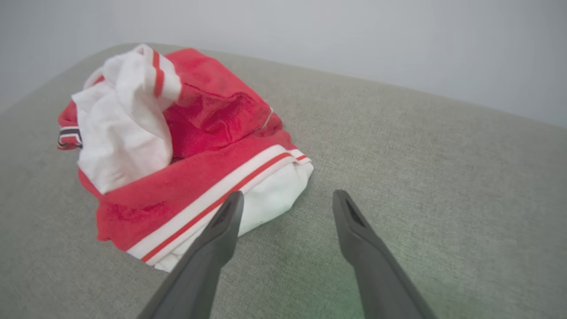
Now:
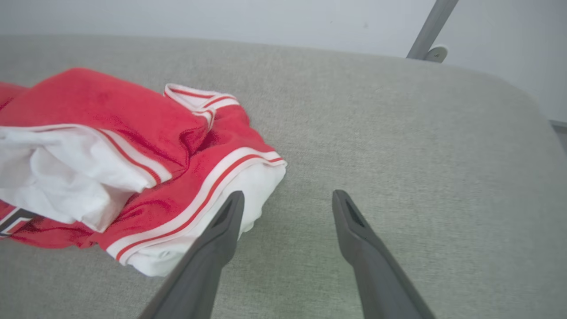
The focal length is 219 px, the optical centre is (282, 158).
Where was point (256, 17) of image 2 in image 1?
[436, 79]
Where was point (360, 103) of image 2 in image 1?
out of view
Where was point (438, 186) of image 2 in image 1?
out of view
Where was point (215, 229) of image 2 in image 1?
on the gripper
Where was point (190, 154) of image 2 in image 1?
moved
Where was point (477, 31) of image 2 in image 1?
out of view
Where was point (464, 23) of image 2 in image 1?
out of view
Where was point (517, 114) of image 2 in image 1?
out of view
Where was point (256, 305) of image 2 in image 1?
out of view
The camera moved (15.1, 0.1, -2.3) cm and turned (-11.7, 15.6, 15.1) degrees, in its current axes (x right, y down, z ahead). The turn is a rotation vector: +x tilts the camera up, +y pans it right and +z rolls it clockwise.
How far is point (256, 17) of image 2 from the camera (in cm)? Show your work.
Same point in image 1: (436, 79)
Lens distortion: small
With the camera's turn undone = (436, 79) rotated by (11.7, -15.6, -15.1) degrees = (342, 8)
Parallax in x = 342 - 256 = 86 px
Pixels from centre = 342 - 282 = 60 px
Depth = (focal length * move right - pixels from centre * move ahead) / parallax = (219 * 15.1 - 60 * (-2.3)) / 86 = (3306.9 - (-138)) / 86 = 3444.9 / 86 = 40.1 cm
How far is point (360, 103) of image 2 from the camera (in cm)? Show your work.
Same point in image 1: out of view, so can't triangulate
Estimated depth ≈ 24.0 cm
